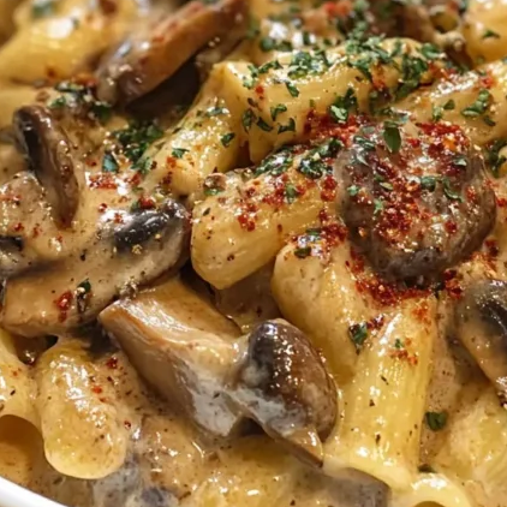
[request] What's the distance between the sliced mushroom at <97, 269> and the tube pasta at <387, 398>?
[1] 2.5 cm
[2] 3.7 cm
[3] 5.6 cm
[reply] 3
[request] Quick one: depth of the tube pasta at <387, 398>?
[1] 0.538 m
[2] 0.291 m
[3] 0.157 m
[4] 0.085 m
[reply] 2
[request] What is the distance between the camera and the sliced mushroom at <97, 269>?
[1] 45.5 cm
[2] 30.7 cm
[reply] 2
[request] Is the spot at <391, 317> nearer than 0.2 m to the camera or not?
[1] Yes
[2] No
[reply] 2
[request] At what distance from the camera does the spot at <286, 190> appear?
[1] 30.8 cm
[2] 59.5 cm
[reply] 1
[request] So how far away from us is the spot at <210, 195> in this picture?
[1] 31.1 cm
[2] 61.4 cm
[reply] 1
